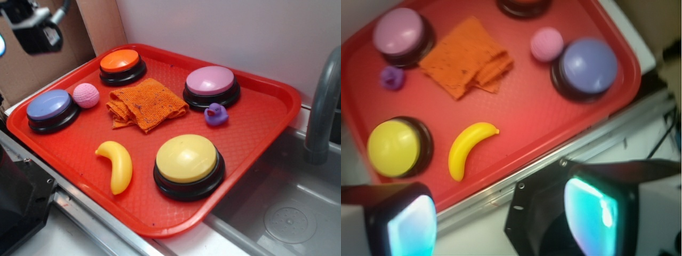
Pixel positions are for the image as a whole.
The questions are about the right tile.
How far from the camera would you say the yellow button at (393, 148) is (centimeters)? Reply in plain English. The range from the camera to the yellow button at (393, 148) is 21.1 cm.
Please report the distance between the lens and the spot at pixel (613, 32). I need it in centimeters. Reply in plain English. The spot at pixel (613, 32) appears at a camera distance of 24.8 cm.
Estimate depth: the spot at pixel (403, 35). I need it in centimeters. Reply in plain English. From where the picture was taken, the spot at pixel (403, 35) is about 22.6 cm away.
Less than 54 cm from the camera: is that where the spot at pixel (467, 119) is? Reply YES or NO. YES
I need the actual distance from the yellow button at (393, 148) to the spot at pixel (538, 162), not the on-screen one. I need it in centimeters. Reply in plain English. The Euclidean distance from the yellow button at (393, 148) to the spot at pixel (538, 162) measures 18.6 cm.
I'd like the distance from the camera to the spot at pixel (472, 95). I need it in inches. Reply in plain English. The estimated depth of the spot at pixel (472, 95) from the camera is 9.9 in.
